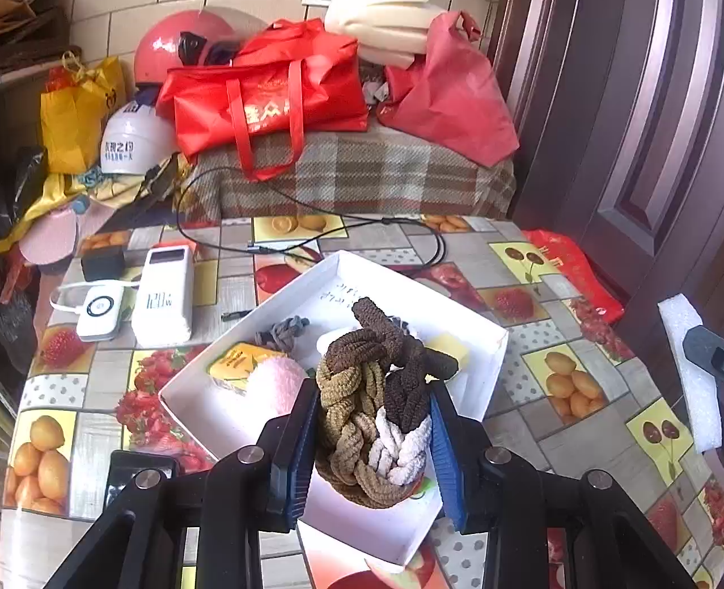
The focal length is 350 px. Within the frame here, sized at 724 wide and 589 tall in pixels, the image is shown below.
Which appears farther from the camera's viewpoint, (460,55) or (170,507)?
(460,55)

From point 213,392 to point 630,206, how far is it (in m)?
0.917

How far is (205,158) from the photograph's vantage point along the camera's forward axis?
0.587 meters

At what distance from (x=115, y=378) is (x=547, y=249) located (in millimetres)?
943

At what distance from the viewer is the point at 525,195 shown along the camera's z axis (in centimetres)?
79.9

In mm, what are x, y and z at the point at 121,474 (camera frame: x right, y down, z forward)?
(-213, 154, 223)

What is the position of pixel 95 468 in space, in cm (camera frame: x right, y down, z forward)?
(-24.7, 15.5, 22.1)

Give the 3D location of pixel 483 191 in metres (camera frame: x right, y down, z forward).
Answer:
(0.276, -0.237, 0.741)

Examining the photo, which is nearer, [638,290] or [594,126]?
[638,290]

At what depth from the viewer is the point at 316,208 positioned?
72.5 cm

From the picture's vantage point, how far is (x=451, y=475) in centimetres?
7.2

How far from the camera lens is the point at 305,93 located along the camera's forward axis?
1.794 feet

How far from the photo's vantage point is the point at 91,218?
56.1cm

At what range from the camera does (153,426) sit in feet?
0.900

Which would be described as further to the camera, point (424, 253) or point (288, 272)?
point (424, 253)

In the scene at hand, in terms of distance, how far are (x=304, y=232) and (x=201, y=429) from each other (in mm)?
367

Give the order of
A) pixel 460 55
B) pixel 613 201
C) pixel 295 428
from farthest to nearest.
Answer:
pixel 613 201, pixel 460 55, pixel 295 428

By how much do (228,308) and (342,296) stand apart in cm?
14.6

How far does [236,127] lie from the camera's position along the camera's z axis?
1.770 ft

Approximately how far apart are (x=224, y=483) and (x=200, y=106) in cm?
64.3

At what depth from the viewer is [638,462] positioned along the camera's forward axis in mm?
296

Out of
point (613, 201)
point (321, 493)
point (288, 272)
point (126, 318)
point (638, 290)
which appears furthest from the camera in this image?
point (613, 201)

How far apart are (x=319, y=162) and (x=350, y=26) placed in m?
0.310
